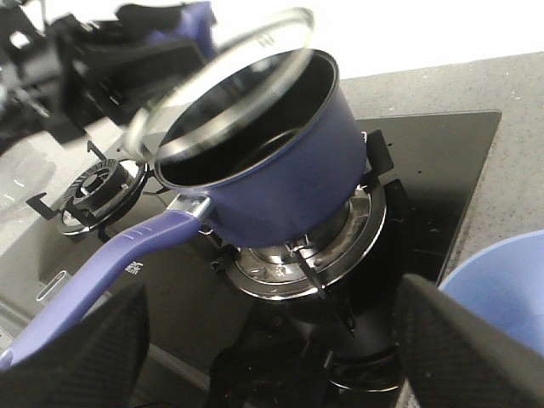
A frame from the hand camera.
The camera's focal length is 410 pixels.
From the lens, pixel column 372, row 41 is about 54.2 cm away.
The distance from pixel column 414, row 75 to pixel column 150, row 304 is 41.9 cm.
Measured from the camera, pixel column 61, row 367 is 7.3 cm away.
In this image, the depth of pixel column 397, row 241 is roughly 35.7 cm.
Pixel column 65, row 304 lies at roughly 24.4 cm from the camera.
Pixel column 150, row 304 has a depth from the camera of 45.5 cm.
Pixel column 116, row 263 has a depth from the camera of 25.9 cm.
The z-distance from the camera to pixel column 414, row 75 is 52.8 cm.
